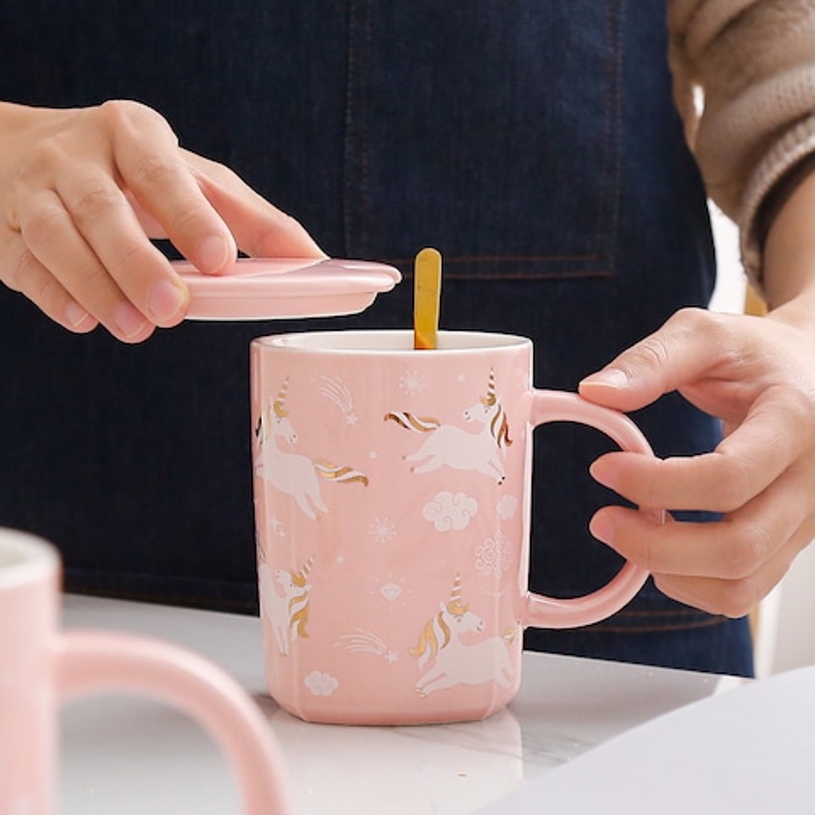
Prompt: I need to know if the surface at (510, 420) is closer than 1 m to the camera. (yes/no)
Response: Yes

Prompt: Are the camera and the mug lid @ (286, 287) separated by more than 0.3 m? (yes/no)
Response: Yes

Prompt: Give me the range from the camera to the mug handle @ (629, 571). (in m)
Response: It's roughly 0.674 m from the lens.

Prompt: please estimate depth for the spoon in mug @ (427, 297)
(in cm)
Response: I'd say 66.3 cm.

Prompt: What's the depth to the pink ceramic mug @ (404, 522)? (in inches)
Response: I'd say 24.9 in.

